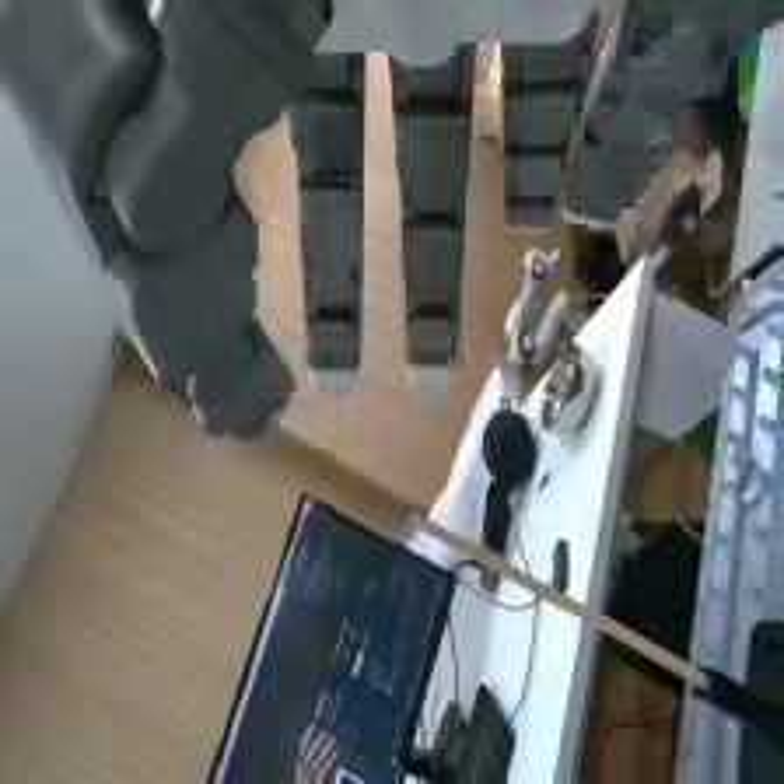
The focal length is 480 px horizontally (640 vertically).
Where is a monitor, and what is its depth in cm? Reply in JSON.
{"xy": [337, 666], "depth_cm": 88.9}
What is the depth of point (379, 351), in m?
2.716
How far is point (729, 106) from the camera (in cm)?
195.8
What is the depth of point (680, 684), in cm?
77.2
